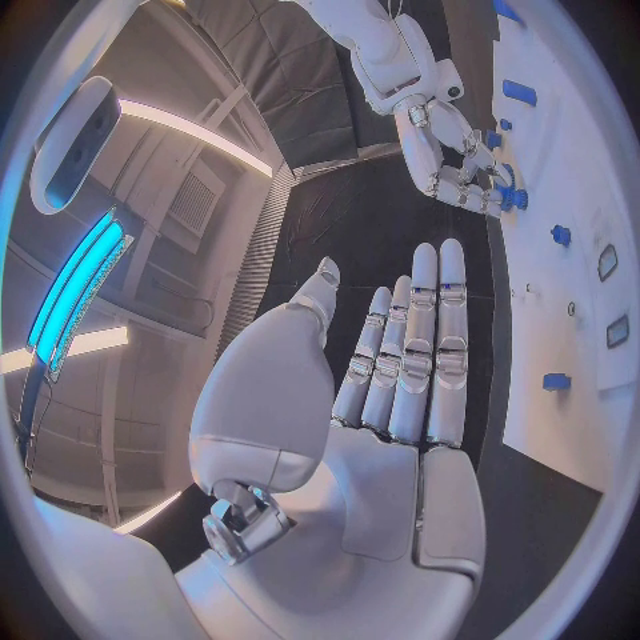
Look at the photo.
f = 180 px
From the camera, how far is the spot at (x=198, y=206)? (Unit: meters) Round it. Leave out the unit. 1.52
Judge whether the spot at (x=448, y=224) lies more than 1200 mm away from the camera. No
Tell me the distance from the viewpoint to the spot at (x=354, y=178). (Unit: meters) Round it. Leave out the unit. 1.06
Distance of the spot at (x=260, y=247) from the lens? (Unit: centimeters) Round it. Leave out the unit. 151
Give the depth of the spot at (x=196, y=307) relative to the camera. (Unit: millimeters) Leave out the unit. 1565
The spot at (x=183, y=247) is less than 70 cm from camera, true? No
